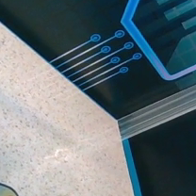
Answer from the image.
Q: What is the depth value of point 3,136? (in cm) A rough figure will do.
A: approximately 45 centimeters
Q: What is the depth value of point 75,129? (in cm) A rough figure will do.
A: approximately 64 centimeters
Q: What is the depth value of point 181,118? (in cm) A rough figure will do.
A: approximately 83 centimeters
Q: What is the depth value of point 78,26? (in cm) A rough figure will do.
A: approximately 63 centimeters
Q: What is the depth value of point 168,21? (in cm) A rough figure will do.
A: approximately 65 centimeters
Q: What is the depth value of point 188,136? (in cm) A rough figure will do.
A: approximately 81 centimeters
